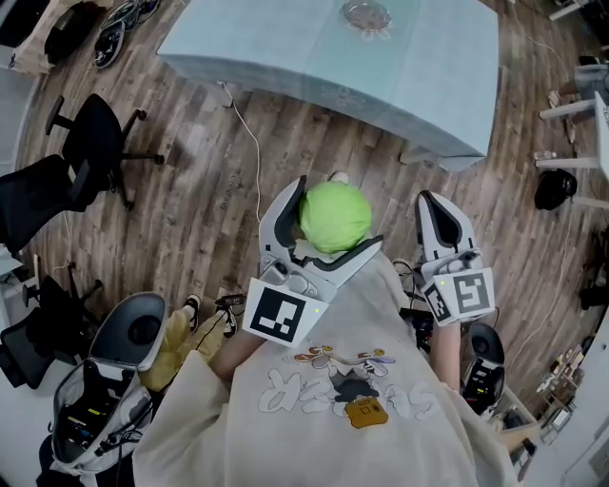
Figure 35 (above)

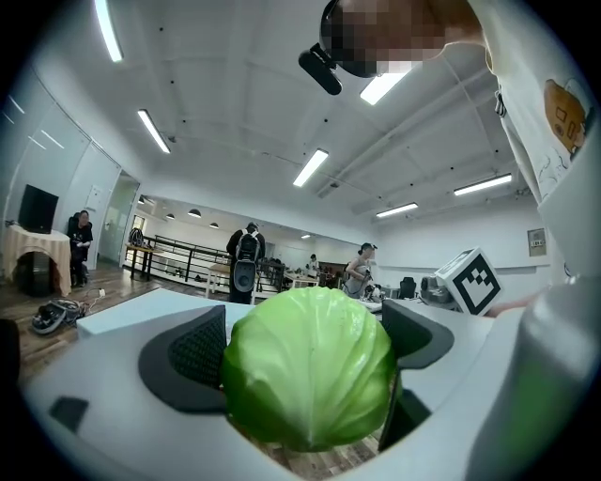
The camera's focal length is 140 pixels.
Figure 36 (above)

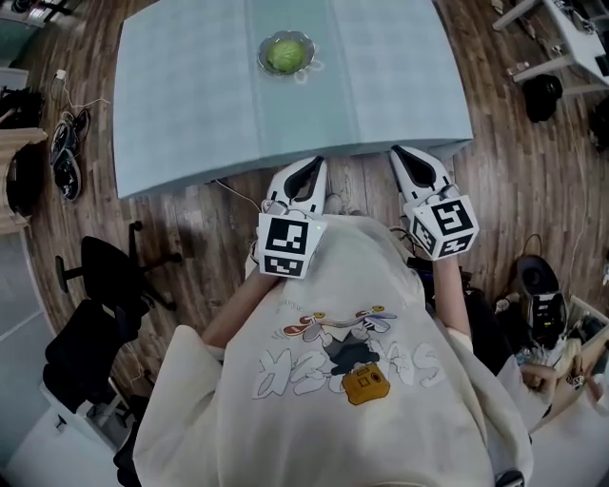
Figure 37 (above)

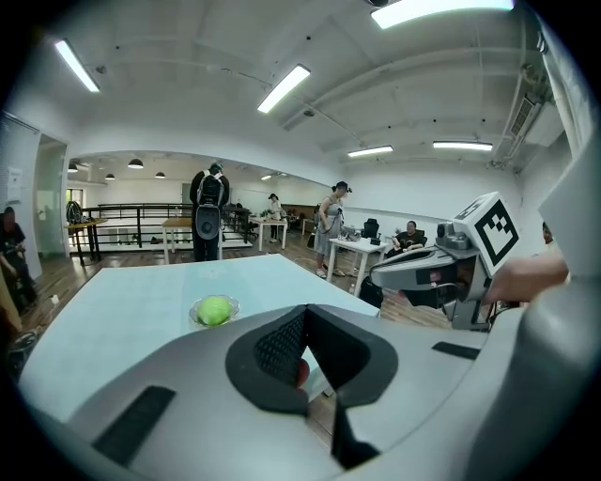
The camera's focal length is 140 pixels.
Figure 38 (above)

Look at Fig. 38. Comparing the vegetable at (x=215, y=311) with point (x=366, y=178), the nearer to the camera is the vegetable at (x=215, y=311).
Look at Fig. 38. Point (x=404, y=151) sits 3.3 metres from the camera.
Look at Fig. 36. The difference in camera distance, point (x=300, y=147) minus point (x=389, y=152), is 0.7 metres.
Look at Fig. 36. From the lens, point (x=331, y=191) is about 4.1 metres away.
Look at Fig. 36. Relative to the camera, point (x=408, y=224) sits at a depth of 4.3 metres.
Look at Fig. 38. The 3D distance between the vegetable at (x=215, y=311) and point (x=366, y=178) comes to 5.6 metres.
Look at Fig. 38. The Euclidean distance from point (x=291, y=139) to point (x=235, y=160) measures 1.8 metres.
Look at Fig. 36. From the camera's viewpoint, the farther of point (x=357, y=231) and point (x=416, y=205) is point (x=357, y=231).
